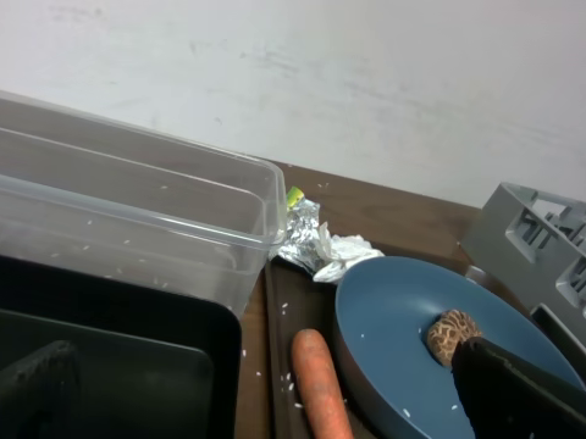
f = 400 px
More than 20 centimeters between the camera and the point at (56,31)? Yes
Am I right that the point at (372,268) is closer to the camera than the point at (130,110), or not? Yes
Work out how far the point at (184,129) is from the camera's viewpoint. 58.0 centimeters
